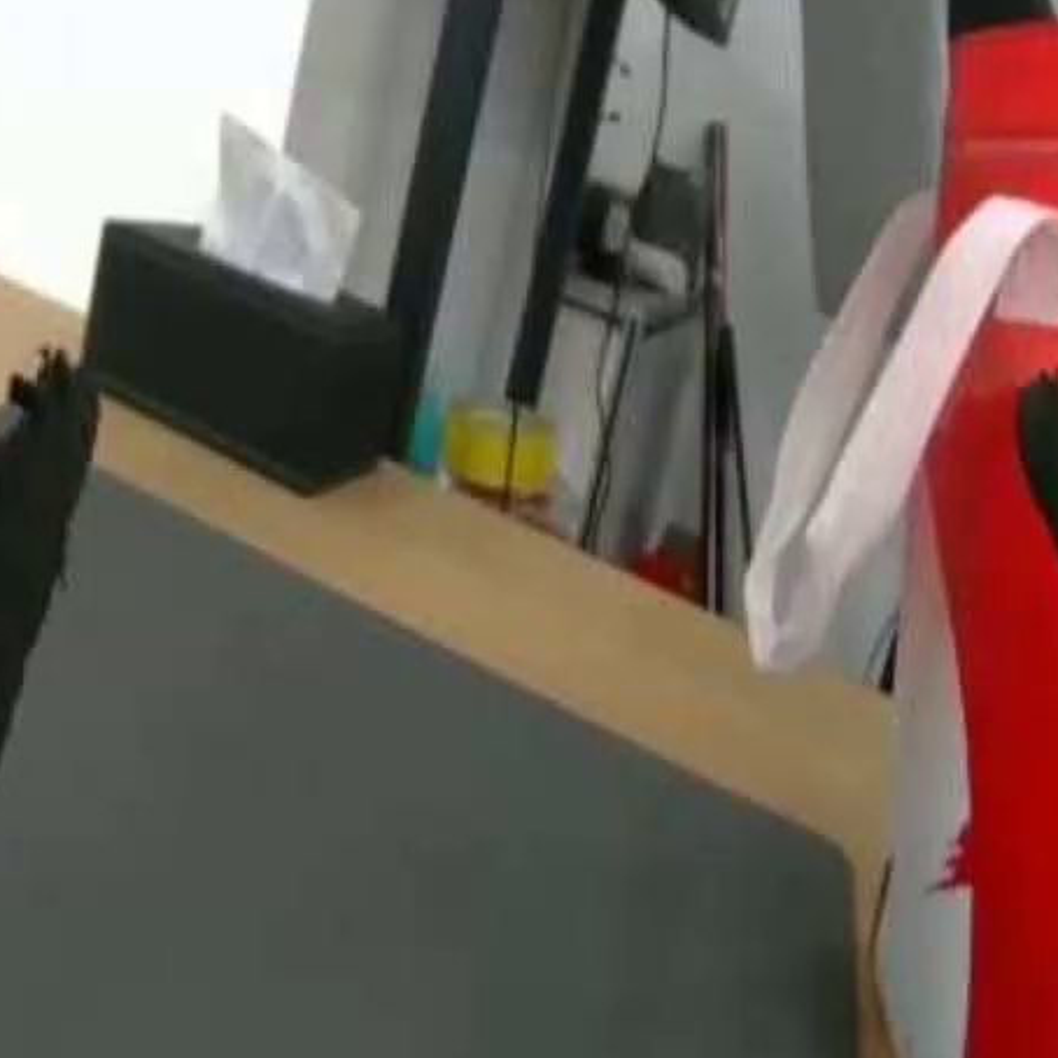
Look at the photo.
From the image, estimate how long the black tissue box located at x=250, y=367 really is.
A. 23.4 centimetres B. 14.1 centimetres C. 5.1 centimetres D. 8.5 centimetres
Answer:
A.
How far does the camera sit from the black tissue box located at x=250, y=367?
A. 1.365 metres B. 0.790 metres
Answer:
B.
